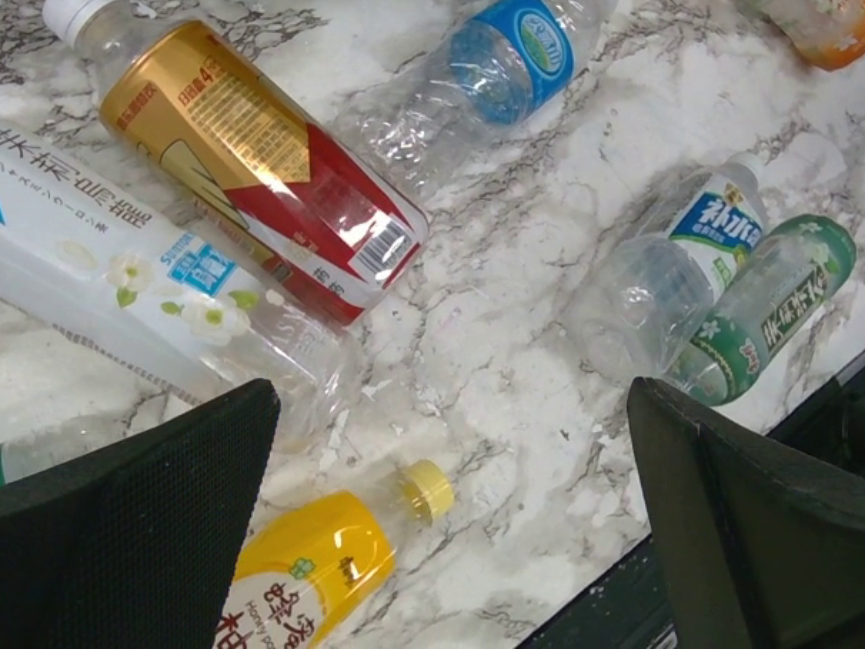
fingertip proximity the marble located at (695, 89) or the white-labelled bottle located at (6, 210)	the white-labelled bottle
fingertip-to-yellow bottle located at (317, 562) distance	0.159 m
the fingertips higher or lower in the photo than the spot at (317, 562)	higher
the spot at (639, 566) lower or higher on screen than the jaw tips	lower
